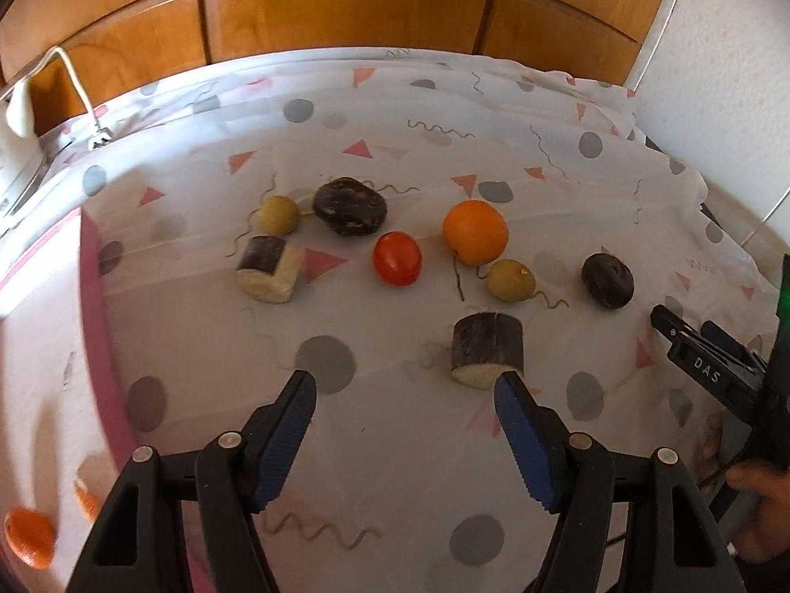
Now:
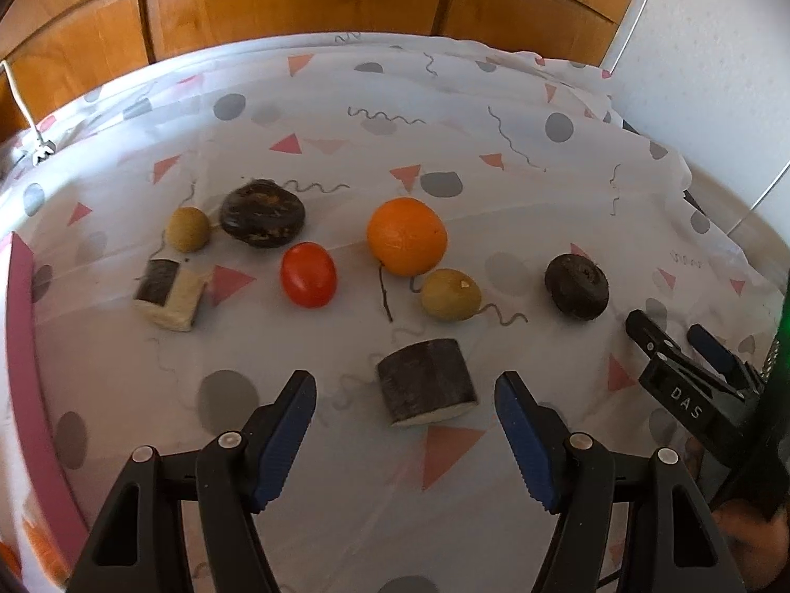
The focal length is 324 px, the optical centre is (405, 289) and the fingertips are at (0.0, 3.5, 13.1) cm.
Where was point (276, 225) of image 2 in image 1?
[369, 215]
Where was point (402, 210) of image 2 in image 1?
[475, 209]
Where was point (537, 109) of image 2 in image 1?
[571, 128]
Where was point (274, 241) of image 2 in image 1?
[363, 230]
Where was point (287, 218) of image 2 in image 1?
[378, 210]
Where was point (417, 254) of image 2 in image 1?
[487, 245]
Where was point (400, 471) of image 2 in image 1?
[474, 419]
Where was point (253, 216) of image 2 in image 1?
[350, 206]
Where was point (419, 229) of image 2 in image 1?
[489, 225]
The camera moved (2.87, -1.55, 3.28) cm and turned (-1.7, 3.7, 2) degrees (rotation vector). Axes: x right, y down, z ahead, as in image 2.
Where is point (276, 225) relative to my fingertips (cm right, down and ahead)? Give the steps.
Same point in image 1: (369, 215)
Lens distortion: too large to triangulate
Estimated depth ≈ 14.8 cm
Right of the camera ≈ -6.3 cm
Down from the camera ≈ -3.2 cm
From the fingertips = (right, down, depth) - fingertips = (-6.3, -3.2, 14.8) - (0.0, 3.5, 13.1) = (-6.3, -6.7, 1.7) cm
Would the fingertips close on that exact spot? no
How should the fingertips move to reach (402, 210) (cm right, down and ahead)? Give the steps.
Same point in image 1: (475, 209)
Lens distortion: too large to triangulate
Estimated depth ≈ 15.0 cm
Right of the camera = (x - centre x) × depth / focal length = (402 - 405) × 15.0 / 324 = -0.1 cm
Down from the camera = (y - centre y) × depth / focal length = (210 - 289) × 15.0 / 324 = -3.7 cm
From the fingertips = (right, down, depth) - fingertips = (-0.1, -3.7, 15.0) - (0.0, 3.5, 13.1) = (-0.1, -7.2, 1.9) cm
Would the fingertips close on that exact spot? no
